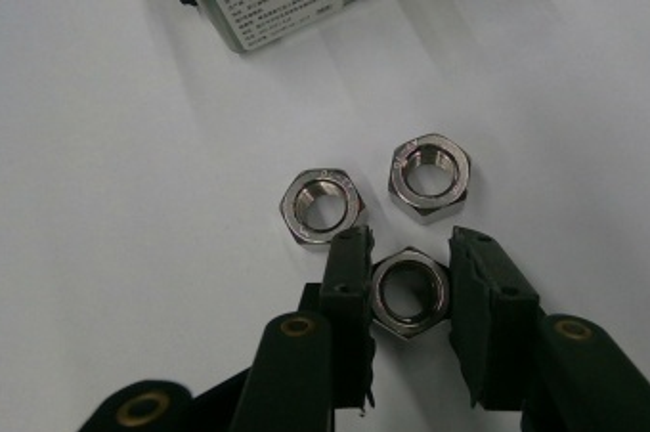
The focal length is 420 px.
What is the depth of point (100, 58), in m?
0.146
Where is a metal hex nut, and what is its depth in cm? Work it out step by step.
Pixel: (406, 325)
Edge pixels: (410, 247), (410, 337)
Size in the image = 337 - 247 = 90 px
Real size ~ 2.0 cm
Distance = focal length * real size / size in the image = 420 * 2.0 / 90 = 9.3 cm
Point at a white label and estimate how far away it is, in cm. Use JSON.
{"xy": [262, 20], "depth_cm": 12.6}
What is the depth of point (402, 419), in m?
0.108
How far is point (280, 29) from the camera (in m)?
0.133
